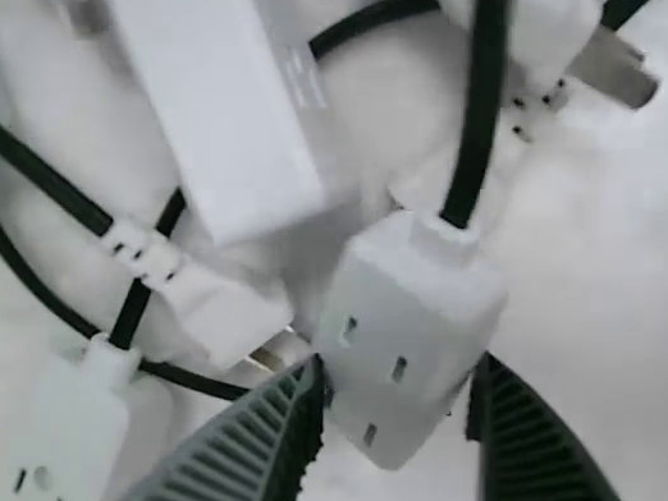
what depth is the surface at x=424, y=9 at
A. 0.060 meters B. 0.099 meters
B. 0.099 meters
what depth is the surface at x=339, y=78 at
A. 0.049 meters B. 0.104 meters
B. 0.104 meters
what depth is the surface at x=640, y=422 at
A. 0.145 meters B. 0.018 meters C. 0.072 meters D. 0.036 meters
A. 0.145 meters
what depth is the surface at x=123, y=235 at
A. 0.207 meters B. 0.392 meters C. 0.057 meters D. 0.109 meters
D. 0.109 meters
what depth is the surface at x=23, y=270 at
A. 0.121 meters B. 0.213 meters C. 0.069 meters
A. 0.121 meters
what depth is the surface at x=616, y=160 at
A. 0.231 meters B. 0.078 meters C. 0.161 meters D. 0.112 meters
D. 0.112 meters
